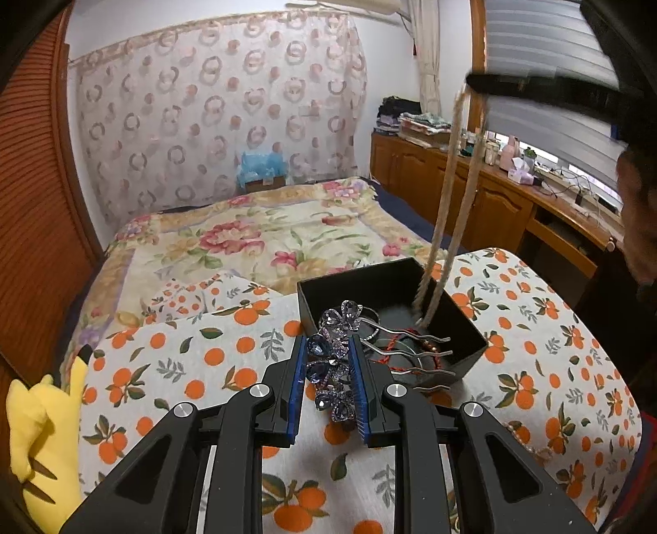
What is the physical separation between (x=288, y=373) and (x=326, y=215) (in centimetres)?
104.6

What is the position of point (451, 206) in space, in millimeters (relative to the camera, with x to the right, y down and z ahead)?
(767, -458, 1404)

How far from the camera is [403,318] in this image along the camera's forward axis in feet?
0.870

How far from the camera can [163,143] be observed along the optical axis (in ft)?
4.387

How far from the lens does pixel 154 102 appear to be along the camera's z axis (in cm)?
111.4

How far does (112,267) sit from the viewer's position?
2.355 feet

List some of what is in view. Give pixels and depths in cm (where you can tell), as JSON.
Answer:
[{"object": "necklace", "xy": [448, 206]}, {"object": "red cord bracelet", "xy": [394, 362]}, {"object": "blue jewelled flower hair comb", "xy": [335, 362], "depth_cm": 12.1}, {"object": "floral quilt", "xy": [255, 238], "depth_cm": 93.6}, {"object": "black open box", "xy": [468, 325], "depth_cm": 19.3}, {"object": "yellow plush toy", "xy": [37, 436]}]

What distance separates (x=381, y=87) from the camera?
1674 millimetres

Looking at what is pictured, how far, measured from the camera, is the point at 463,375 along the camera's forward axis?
0.201 meters

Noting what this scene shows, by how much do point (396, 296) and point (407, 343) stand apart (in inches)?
2.29

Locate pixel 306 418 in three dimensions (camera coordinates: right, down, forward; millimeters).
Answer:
(-18, 113, 184)

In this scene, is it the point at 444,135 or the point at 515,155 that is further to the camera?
the point at 444,135

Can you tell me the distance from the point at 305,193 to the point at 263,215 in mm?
281

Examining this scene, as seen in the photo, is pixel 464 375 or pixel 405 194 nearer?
pixel 464 375

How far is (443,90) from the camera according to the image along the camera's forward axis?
1.468 m

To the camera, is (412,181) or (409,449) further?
(412,181)

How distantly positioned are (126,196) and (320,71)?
176.9 centimetres

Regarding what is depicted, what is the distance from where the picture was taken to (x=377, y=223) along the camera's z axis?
3.423ft
